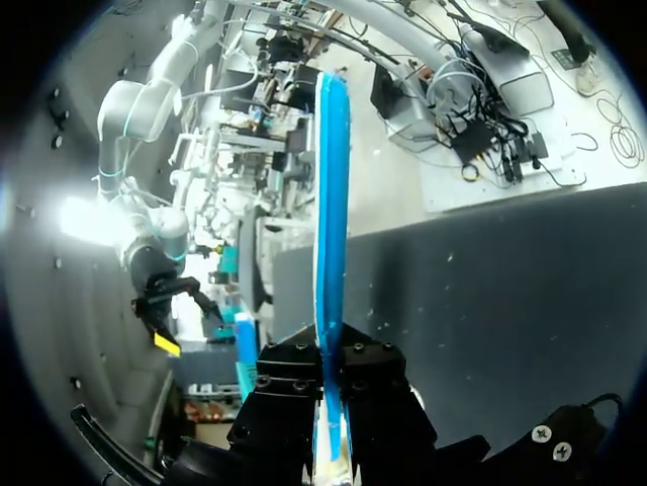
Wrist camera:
Depth check: which is nearer the camera, the spot at (266, 111) or the spot at (411, 160)?
A: the spot at (266, 111) B: the spot at (411, 160)
B
Determine whether the spot at (385, 75) or the spot at (283, 194) is closer to the camera.
A: the spot at (385, 75) B: the spot at (283, 194)
A
Could you check if the spot at (310, 160) is closer to the camera than 1 metre?
A: No B: Yes
A
Roughly how far is the spot at (472, 187) from the spot at (385, 75) in the actual scene?
A: 0.44 metres B: 0.31 metres C: 0.63 metres D: 0.91 metres
C
Is the spot at (184, 105) more in the foreground than the spot at (472, 187)?
A: Yes B: No
B
